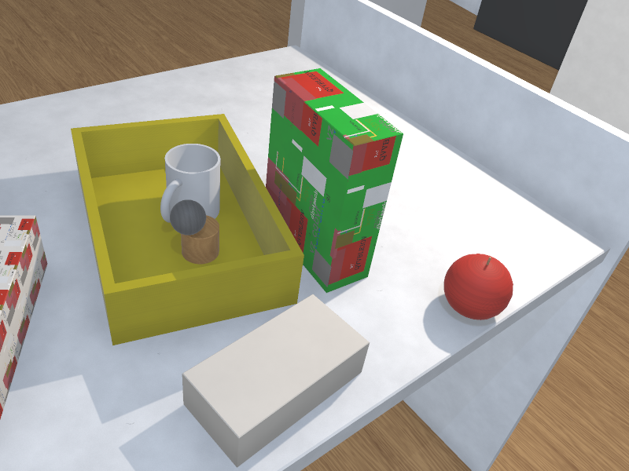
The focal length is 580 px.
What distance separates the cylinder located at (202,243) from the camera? 66.5 centimetres
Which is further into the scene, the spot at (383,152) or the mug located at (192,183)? the mug located at (192,183)
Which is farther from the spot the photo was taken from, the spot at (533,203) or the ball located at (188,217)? the spot at (533,203)
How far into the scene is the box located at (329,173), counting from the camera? 59.8 centimetres
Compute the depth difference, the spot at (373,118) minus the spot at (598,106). -195.5 centimetres
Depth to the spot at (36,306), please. 61.4 centimetres
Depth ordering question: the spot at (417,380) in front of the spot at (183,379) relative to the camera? no
